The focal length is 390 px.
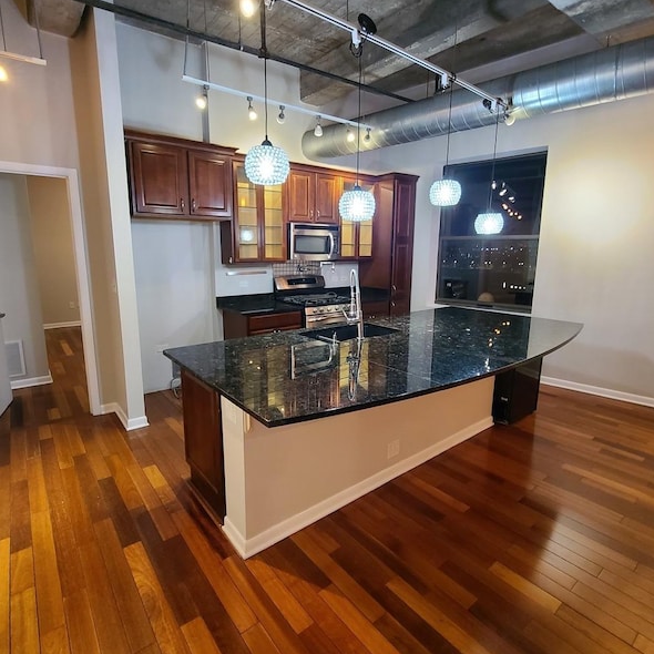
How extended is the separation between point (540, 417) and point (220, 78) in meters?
4.55

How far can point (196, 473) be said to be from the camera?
7.97ft

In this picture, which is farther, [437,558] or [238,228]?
[238,228]

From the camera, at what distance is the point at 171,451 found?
9.73ft

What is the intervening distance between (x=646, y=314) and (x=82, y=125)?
5.39 metres

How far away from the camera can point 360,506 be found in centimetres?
235

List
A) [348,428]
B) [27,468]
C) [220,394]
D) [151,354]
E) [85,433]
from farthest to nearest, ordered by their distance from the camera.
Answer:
[151,354]
[85,433]
[27,468]
[348,428]
[220,394]

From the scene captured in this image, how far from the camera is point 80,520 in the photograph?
221 centimetres

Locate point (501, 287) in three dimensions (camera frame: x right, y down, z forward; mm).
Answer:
(2214, -507, 4993)

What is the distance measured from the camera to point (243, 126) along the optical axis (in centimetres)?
413

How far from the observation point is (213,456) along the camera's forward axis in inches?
84.1

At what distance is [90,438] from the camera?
316 centimetres

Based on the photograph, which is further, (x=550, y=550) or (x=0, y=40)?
(x=0, y=40)

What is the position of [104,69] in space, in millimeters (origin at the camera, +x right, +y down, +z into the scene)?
(-1627, -1888, 2776)

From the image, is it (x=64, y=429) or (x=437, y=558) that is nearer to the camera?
(x=437, y=558)

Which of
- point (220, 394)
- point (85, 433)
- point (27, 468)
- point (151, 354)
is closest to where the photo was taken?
point (220, 394)

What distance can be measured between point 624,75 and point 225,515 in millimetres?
3926

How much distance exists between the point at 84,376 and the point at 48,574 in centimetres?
327

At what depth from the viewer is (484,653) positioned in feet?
5.05

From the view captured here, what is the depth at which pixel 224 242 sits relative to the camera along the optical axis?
4122mm

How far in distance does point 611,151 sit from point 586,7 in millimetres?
1962

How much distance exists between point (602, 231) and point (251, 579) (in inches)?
171

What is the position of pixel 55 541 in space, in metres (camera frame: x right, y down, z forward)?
(-1.43, 1.13, 2.06)
